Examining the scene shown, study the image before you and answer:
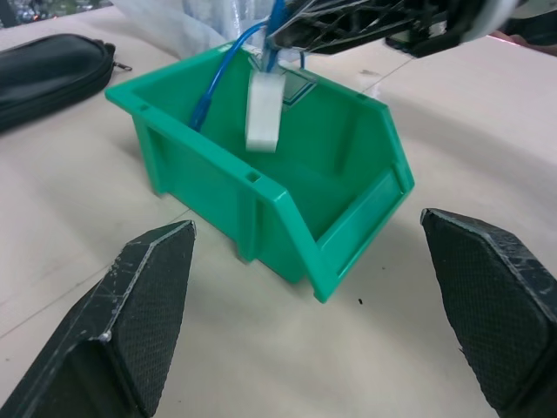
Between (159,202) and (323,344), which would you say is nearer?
(323,344)

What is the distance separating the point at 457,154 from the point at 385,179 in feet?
0.511

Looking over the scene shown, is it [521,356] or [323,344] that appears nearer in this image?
[521,356]

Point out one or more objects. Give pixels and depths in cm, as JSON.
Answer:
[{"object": "white coupler", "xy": [264, 112], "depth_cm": 21.4}]

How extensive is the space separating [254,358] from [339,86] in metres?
0.183

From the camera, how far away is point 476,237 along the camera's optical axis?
0.074 meters

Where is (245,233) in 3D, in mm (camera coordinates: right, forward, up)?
(-20, 205, -14)

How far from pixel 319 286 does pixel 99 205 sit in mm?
175

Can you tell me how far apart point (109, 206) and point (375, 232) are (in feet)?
0.626

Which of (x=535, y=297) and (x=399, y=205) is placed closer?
(x=535, y=297)

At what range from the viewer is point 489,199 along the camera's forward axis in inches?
11.42

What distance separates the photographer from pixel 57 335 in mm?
57

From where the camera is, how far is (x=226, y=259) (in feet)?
0.744

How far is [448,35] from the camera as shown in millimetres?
149

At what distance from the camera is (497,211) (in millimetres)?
282

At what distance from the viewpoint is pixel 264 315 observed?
201 millimetres

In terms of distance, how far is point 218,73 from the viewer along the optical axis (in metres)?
0.245

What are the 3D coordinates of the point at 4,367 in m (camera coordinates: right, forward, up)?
(-0.141, 0.174, -0.081)
